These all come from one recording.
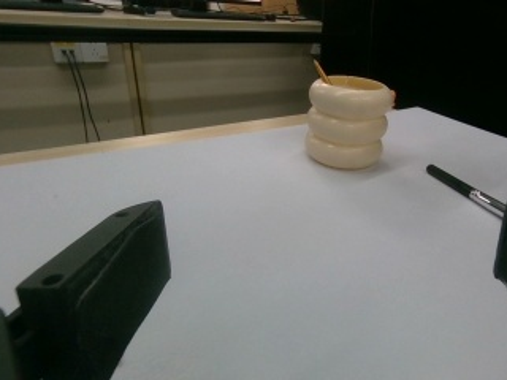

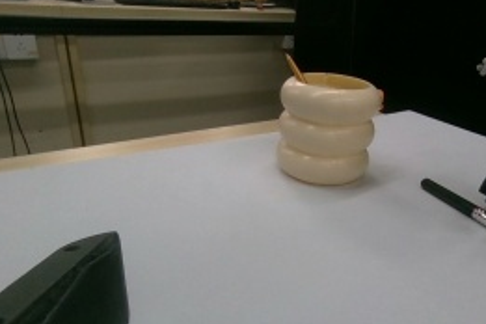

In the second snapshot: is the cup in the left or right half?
right
